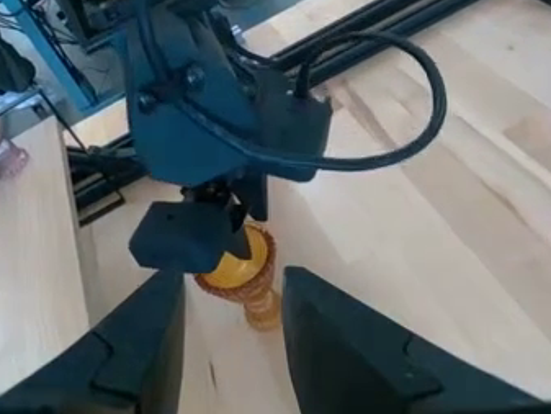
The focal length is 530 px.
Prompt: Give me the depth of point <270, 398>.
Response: 17.0 inches

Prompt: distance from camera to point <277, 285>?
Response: 19.4 inches

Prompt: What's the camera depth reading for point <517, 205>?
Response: 18.9 inches

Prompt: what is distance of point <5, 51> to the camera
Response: 78.8 inches

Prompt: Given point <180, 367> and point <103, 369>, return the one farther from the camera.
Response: point <180, 367>

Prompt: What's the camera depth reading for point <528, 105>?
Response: 21.5 inches

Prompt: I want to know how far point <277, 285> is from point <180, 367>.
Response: 15.8 inches

